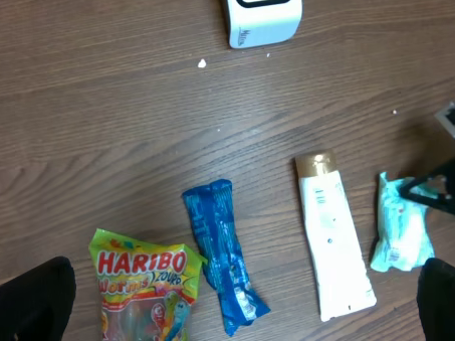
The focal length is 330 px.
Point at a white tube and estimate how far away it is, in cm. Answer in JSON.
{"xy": [346, 292], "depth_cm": 41.3}
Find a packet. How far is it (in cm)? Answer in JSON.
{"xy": [147, 272], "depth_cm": 36.3}
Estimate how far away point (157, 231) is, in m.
0.404
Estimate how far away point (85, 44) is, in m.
0.408
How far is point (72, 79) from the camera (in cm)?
40.3
